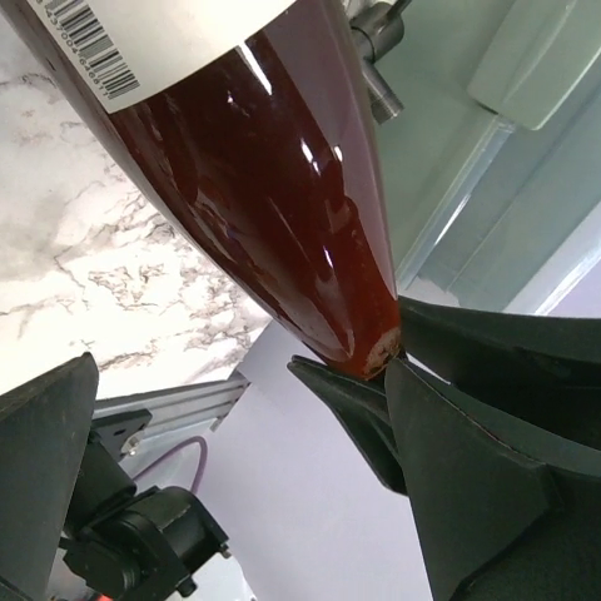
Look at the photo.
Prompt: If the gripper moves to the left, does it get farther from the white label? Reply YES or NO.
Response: NO

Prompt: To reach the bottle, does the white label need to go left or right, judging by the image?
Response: Right

